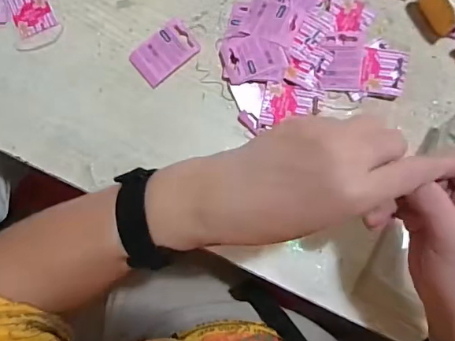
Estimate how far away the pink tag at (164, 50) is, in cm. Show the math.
Endpoints: (139, 73), (189, 32)
True size ≈ 6.9 cm
Size in pixels = √((189 - 139)² + (73 - 32)²) = 65 px
Focal length ≈ 450 px
Distance = focal length × true size / size in pixels = 450 × 6.9 / 65 = 47.8 cm
